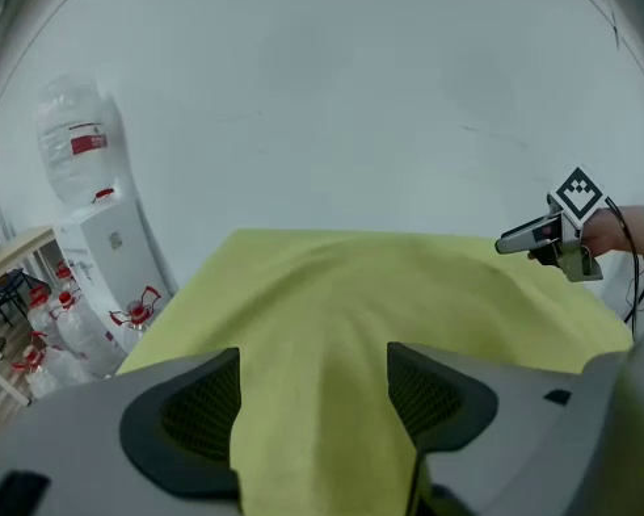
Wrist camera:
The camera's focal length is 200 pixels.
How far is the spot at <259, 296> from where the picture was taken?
Around 25.7 centimeters.
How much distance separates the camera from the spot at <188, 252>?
Roughly 74.0 centimeters.
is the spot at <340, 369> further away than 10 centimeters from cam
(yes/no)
Yes.
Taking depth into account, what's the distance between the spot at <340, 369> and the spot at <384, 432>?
Straight line: 7.1 centimeters.
